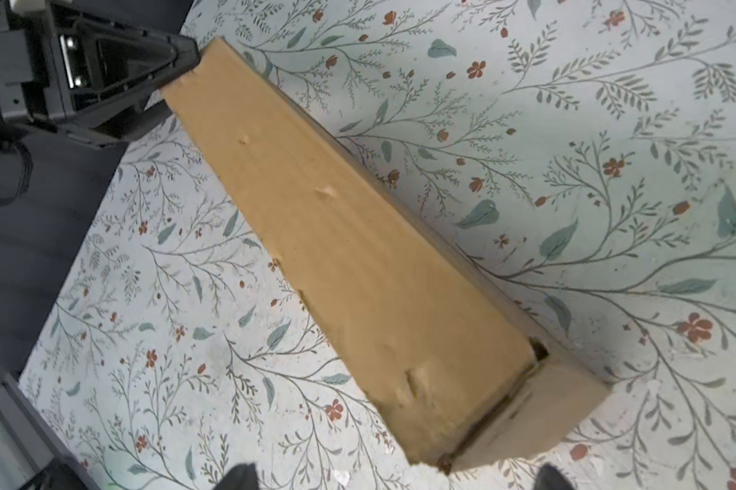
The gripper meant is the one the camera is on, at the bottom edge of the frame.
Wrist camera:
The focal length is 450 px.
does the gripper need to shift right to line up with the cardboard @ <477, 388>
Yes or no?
Yes.
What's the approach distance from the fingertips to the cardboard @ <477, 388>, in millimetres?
42 millimetres ahead.
